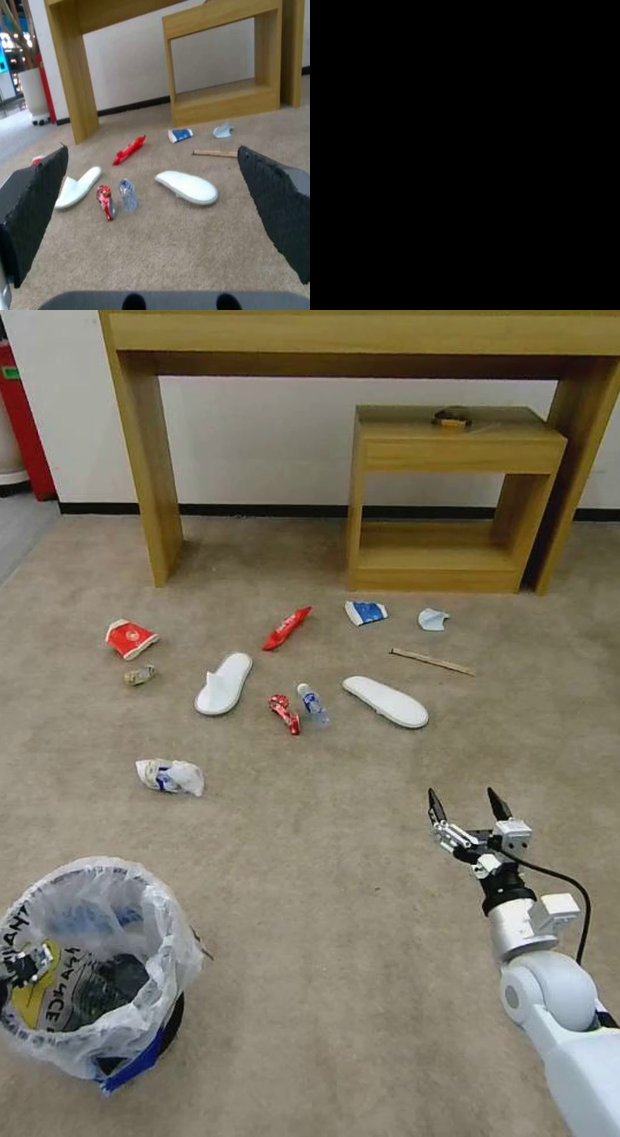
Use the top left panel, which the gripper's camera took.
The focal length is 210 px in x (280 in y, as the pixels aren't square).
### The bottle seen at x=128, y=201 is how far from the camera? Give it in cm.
68.4 centimetres

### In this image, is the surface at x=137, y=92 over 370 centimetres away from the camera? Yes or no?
no

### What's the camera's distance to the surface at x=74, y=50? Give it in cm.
146.0 centimetres

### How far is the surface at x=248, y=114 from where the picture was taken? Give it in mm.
1221 millimetres

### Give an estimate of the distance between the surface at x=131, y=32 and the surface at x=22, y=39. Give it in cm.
138.7 centimetres

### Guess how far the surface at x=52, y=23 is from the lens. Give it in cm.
123.0 centimetres

